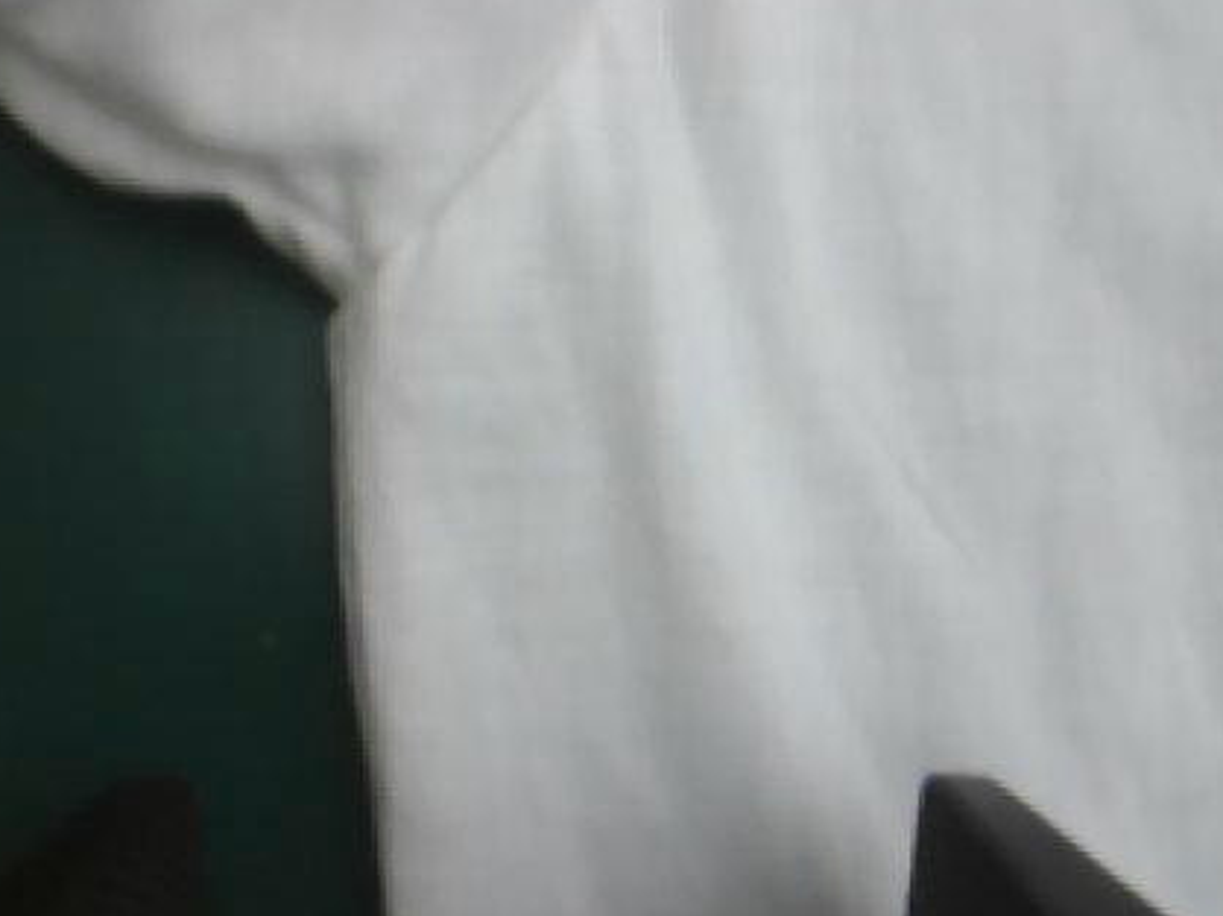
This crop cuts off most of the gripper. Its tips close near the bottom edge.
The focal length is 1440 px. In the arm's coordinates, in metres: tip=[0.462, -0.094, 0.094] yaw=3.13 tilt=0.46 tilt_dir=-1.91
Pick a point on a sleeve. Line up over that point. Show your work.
Sleeve: pixel (270, 45)
Going straight down, the gripper lands at: (551, 860)
Error right in the image ~ -0.023 m
Error up in the image ~ 0.072 m
Image right, in the arm's axes = (cos(yaw), sin(yaw)) = (cos(3.13), sin(3.13)) = (-1.000, 0.012)
Image up, in the arm's axes = (-sin(yaw), cos(yaw)) = (-0.012, -1.000)
Move = error right * image right + error up * image up = -0.023 * (-1.000, 0.012) + 0.072 * (-0.012, -1.000) = (0.022, -0.072) m
New position = tip + move = (0.462, -0.094) + (0.022, -0.072) = (0.484, -0.166) m
Length of the move = sqrt(0.022**2 + (-0.072)**2) = 0.075 m
Lined up before the move (within 0.02 m)? 0.075 >= 0.02, so no
